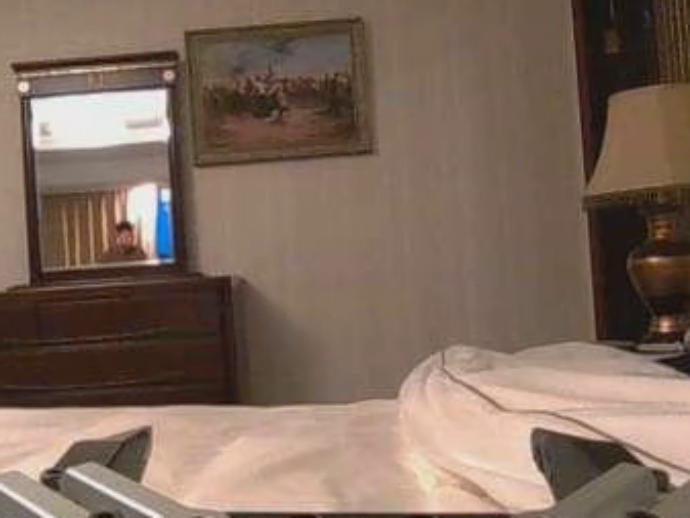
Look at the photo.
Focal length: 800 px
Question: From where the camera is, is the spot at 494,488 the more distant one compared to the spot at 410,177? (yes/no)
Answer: No.

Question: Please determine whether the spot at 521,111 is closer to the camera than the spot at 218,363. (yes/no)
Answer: No.

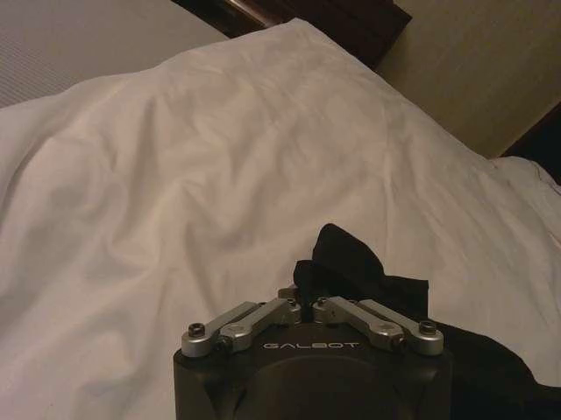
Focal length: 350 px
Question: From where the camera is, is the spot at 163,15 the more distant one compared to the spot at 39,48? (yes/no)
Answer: Yes.

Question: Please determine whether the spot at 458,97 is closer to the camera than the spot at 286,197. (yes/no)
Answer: No.

